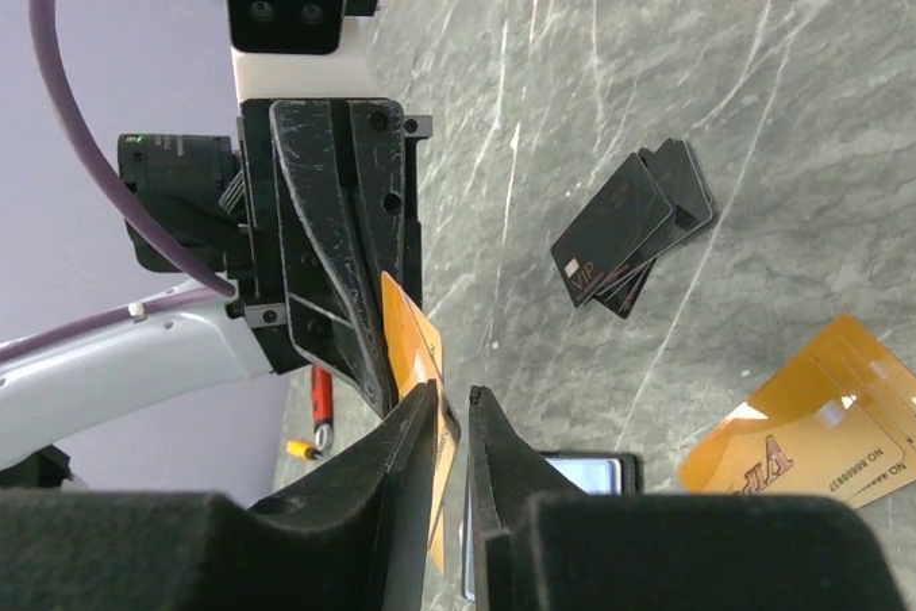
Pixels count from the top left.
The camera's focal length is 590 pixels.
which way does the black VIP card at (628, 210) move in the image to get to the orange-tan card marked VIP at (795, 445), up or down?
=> Down.
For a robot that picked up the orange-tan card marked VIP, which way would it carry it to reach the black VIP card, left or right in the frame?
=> Left.
